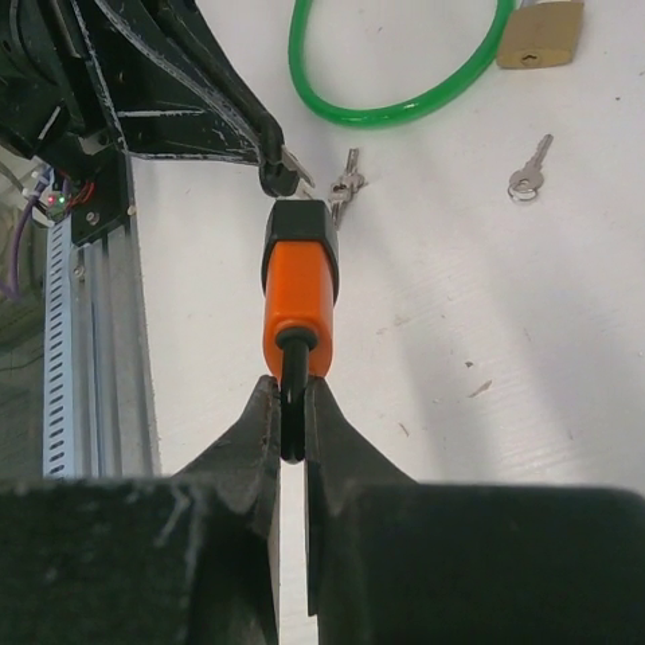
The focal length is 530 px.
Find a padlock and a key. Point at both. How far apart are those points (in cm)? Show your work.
Padlock: pixel (542, 32), depth ≈ 34.5 cm
Key: pixel (523, 187), depth ≈ 32.9 cm
Offset in the image plane ≈ 11.0 cm
Depth offset = 34.5 − 32.9 = 1.6 cm
Distance = √(offset in the image plane² + depth offset²) = √(11.0² + 1.6²) = 11.1 cm
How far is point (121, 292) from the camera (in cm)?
47.9
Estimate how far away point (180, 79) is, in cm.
24.2
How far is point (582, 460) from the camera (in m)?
0.264
